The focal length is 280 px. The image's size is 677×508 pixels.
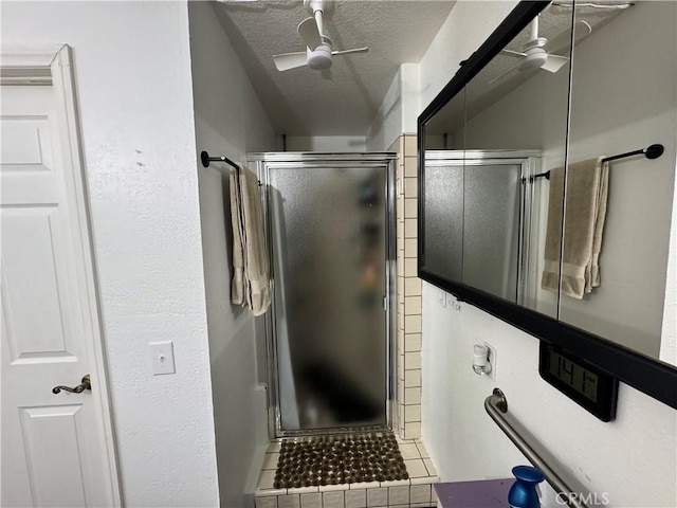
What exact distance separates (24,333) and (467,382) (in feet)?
5.79

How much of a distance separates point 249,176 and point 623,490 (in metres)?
1.57

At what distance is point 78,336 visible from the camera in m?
1.09

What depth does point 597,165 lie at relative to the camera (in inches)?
21.7

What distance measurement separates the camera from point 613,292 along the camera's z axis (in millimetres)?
528

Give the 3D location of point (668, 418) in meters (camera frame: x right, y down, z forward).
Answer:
(0.57, 0.28, 0.49)

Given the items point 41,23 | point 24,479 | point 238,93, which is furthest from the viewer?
point 238,93

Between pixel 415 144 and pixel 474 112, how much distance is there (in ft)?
2.32

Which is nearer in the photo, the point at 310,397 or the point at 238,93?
the point at 238,93

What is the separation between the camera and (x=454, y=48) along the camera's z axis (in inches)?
49.1

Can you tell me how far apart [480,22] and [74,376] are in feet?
6.66

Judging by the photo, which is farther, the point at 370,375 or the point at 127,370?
the point at 370,375

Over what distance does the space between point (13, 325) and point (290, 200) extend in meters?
1.35

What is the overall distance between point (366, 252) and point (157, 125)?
1312mm

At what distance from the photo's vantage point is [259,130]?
2.12 m

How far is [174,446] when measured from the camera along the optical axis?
3.57 ft

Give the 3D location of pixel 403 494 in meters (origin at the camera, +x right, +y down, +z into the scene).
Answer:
(0.36, 1.31, 1.55)

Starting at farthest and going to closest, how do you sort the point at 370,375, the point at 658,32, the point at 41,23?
1. the point at 370,375
2. the point at 41,23
3. the point at 658,32

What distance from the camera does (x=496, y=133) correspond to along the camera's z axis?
91 cm

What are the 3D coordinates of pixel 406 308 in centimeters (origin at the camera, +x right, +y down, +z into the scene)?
(43, 34, 178)

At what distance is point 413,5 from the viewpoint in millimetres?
1220

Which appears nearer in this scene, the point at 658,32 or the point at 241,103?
the point at 658,32

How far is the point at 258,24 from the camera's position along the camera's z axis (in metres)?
1.31
